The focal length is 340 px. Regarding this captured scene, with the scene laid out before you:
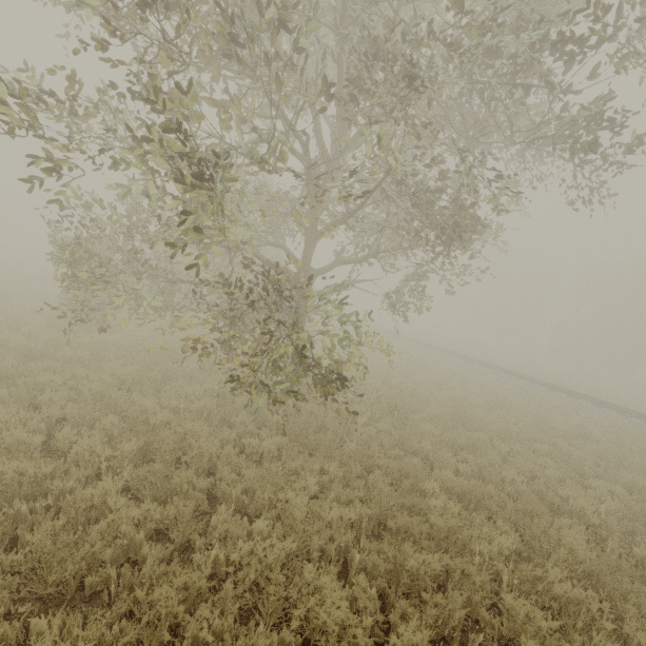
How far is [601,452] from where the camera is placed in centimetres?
1137

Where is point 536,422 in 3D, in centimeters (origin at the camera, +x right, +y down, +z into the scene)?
(889, 411, 1392)

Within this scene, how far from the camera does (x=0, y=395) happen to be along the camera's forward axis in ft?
22.6

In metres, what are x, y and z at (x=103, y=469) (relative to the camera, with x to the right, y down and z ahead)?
(-3.51, 2.35, 5.47)

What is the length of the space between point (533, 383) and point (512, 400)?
7986 millimetres

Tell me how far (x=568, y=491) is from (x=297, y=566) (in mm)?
6514

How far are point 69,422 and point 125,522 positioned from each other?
3.65m

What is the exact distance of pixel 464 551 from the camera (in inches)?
209

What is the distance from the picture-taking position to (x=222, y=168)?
162 inches

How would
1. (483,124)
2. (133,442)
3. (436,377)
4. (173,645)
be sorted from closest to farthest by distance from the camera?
1. (173,645)
2. (133,442)
3. (483,124)
4. (436,377)

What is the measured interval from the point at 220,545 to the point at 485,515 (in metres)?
4.89

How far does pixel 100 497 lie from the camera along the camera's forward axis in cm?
469

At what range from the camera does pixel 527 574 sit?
505cm

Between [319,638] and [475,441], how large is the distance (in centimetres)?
728

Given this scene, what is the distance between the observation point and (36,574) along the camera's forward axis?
3937 millimetres

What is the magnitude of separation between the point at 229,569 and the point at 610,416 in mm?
21272

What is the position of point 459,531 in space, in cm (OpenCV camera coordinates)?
(220, 334, 540)

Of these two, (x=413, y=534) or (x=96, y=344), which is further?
(x=96, y=344)

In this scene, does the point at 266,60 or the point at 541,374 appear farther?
the point at 541,374

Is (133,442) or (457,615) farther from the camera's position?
(133,442)

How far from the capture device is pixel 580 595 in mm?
4552

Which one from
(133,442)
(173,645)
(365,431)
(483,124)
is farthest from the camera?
(365,431)

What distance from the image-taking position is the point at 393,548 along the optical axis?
4816mm
